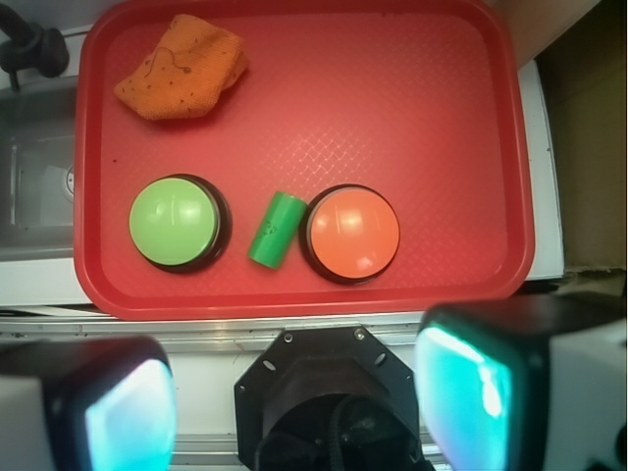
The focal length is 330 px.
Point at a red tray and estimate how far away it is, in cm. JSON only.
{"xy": [303, 40], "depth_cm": 29.9}
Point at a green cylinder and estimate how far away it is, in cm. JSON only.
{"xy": [276, 229], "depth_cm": 26.1}
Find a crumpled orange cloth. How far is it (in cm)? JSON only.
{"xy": [182, 68], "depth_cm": 25.9}
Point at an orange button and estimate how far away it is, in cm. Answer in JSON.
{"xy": [353, 233], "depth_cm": 25.6}
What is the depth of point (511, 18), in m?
0.270
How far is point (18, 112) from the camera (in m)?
0.290
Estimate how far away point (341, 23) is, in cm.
30.0
